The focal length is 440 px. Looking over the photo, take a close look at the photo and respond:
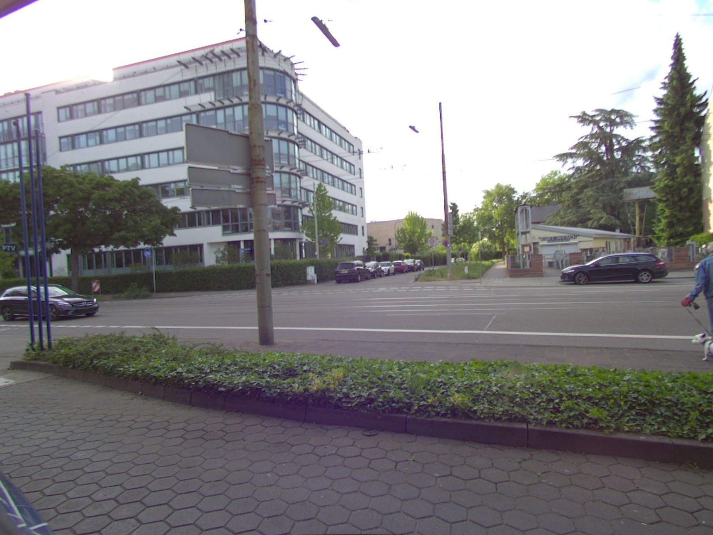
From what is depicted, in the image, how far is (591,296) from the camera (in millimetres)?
16223

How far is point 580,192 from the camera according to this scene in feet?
243

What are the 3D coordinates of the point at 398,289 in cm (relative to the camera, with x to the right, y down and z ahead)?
(247, 126, 2612)

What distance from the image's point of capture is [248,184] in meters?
9.43

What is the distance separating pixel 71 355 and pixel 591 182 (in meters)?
81.2

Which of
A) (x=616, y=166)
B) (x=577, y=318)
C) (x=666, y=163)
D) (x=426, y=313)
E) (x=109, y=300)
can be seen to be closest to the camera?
(x=577, y=318)

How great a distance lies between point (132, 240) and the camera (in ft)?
98.6

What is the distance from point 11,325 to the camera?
17.9 m

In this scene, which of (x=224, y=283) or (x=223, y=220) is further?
(x=223, y=220)

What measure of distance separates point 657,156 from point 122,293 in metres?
47.5

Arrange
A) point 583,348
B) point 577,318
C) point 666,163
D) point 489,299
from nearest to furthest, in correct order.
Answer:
point 583,348 → point 577,318 → point 489,299 → point 666,163

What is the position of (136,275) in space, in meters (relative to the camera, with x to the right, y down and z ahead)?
(-20.79, 0.71, 41.92)

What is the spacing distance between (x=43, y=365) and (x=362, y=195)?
68057 mm

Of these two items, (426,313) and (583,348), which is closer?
(583,348)

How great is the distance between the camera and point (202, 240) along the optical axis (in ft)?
140

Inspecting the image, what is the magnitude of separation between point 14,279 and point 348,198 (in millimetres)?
41766

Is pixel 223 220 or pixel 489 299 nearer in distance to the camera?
pixel 489 299

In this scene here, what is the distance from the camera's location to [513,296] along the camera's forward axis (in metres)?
18.0

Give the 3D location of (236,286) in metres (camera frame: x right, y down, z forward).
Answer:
(-8.74, 1.31, 32.25)

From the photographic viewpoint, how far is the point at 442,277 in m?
31.5

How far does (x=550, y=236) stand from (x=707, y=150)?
13.4m

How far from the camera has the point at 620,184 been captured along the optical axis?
6891cm

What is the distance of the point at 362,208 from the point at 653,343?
6635 cm
